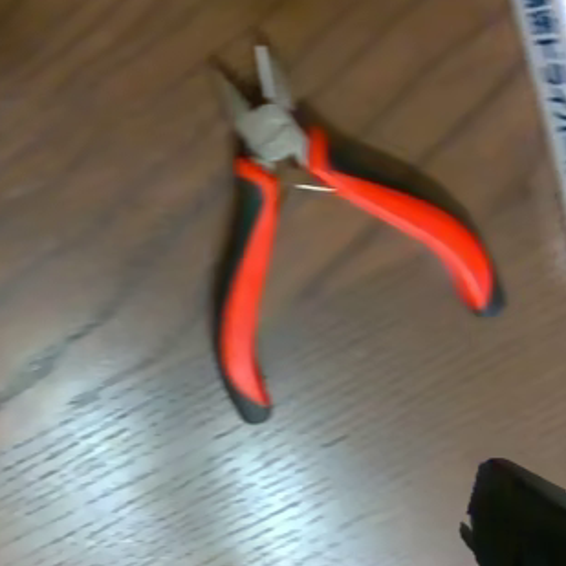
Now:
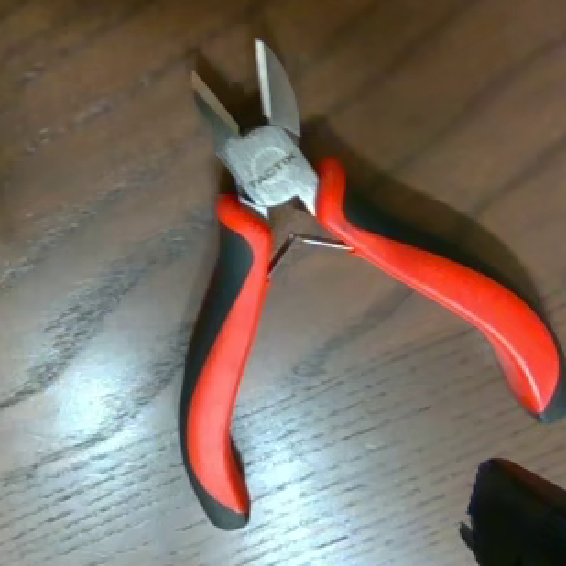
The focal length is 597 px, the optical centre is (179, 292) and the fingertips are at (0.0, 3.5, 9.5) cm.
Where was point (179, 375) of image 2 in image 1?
[210, 307]
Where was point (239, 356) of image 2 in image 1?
[258, 276]
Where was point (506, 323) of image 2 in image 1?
[451, 241]
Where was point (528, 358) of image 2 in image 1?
[470, 268]
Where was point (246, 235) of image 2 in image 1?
[257, 182]
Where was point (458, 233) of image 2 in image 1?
[410, 178]
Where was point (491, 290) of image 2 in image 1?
[439, 216]
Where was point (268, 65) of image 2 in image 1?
[269, 60]
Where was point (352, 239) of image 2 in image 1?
[335, 181]
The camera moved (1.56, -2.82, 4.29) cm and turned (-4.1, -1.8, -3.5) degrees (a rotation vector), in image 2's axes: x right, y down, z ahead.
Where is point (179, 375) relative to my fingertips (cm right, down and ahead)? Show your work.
Match in image 1: (210, 307)
Lens distortion: small
With the camera's turn undone = (210, 307) rotated by (4.1, 1.8, 3.5) degrees = (229, 267)
Disparity in y = 267 − 375 = -108 px
Pixels from centre = 267 − 292 = -25 px
Depth = (focal length × move down − pixels from centre × move ahead) ÷ disparity = (597 × (-2.82) − (-25) × 4.29) ÷ (-108) = (-1683.54 − (-107.25)) ÷ (-108) = -1576.29 ÷ (-108) = 14.6 cm
Right of the camera = (x − centre x) × depth ÷ focal length = (179 − 179) × 14.6 ÷ 597 = 0.0 cm
Down from the camera = (y − centre y) × depth ÷ focal length = (375 − 292) × 14.6 ÷ 597 = 2.0 cm
From the fingertips = (right, down, depth) − fingertips = (0.0, 2.0, 14.6) − (0.0, 3.5, 9.5) = (0.0, -1.5, 5.1) cm
Between the fingers? no
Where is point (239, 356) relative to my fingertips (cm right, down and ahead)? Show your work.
Match in image 1: (258, 276)
Lens distortion: small
With the camera's turn undone = (258, 276) rotated by (4.1, 1.8, 3.5) degrees = (280, 238)
Disparity in y = 238 − 356 = -118 px
Pixels from centre = 238 − 292 = -54 px
Depth = (focal length × move down − pixels from centre × move ahead) ÷ disparity = (597 × (-2.82) − (-54) × 4.29) ÷ (-118) = (-1683.54 − (-231.66)) ÷ (-118) = -1451.88 ÷ (-118) = 12.3 cm
Right of the camera = (x − centre x) × depth ÷ focal length = (239 − 179) × 12.3 ÷ 597 = 1.2 cm
Down from the camera = (y − centre y) × depth ÷ focal length = (356 − 292) × 12.3 ÷ 597 = 1.3 cm
From the fingertips = (right, down, depth) − fingertips = (1.2, 1.3, 12.3) − (0.0, 3.5, 9.5) = (1.2, -2.2, 2.8) cm
Between the fingers? no
